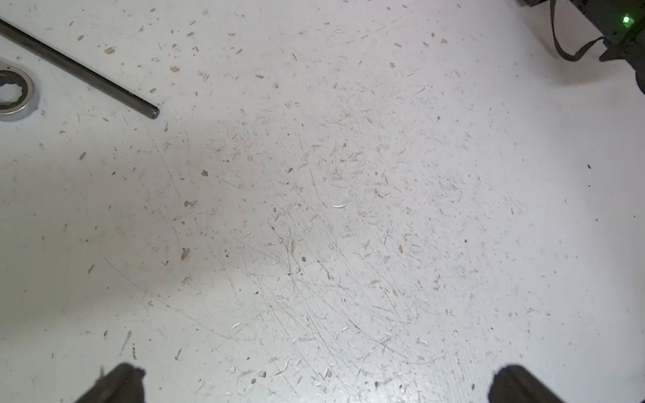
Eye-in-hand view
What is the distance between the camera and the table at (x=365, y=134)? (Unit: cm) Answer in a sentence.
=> Along the camera's viewing axis, the table at (x=365, y=134) is 31.9 cm out.
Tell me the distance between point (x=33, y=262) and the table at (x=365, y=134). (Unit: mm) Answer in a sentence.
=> In the real scene, point (x=33, y=262) and the table at (x=365, y=134) are separated by 250 mm, point to point.
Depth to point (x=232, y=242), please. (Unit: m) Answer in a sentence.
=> In camera coordinates, point (x=232, y=242) has a depth of 0.261 m.
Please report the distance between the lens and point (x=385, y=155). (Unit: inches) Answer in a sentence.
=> Looking through the camera, point (x=385, y=155) is about 12.6 in away.
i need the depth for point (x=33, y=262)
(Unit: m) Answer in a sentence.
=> The depth of point (x=33, y=262) is 0.220 m.
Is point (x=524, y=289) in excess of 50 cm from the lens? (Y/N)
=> N
